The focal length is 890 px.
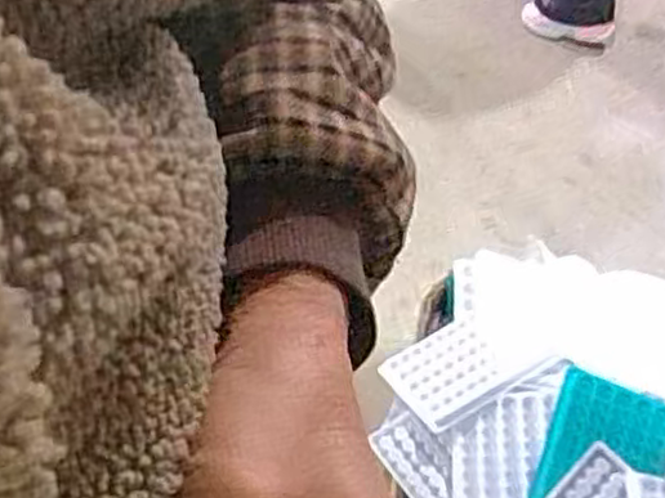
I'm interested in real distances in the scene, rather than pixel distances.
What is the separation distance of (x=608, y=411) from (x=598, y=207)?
976 mm

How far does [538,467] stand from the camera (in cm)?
66.4

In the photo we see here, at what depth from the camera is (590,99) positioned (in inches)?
70.48

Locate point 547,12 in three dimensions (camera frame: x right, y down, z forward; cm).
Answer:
(45.0, -49.3, 195.3)

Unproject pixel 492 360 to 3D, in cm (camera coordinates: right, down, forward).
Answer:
(13.2, 9.4, 73.6)

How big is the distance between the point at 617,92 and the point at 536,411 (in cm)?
125.8

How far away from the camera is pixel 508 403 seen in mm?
710

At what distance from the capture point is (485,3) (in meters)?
2.115

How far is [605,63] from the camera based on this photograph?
1.888 m

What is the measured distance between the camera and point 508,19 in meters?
2.044

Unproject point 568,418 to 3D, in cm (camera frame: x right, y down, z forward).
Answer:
(18.2, 13.3, 68.5)

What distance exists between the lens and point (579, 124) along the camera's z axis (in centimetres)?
175.6

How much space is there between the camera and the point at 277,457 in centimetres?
22.6

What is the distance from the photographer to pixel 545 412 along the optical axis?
2.283 feet
